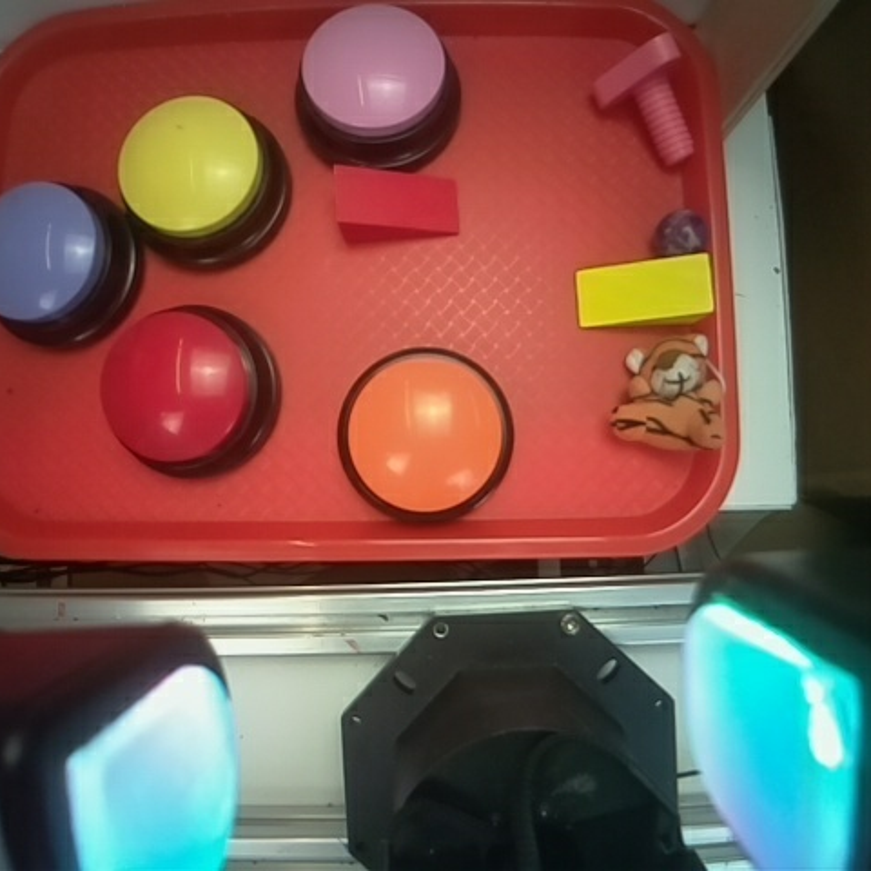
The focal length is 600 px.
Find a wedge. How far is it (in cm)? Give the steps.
Position in the image: (646, 293)
Opposite edges: (577, 297), (711, 286)
Apparent size = √((711 − 577)² + (297 − 286)²) = 134 px
Actual size ≈ 6.5 cm
Depth = focal length × actual size ÷ apparent size = 600 × 6.5 ÷ 134 = 29.1 cm
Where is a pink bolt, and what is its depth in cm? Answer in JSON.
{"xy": [652, 95], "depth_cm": 30.2}
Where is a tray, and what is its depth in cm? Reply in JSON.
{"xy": [345, 518], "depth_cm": 30.4}
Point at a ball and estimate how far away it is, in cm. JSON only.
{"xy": [683, 234], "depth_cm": 29.4}
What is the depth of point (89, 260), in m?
0.278
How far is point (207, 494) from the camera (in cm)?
30.2
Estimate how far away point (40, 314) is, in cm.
27.7
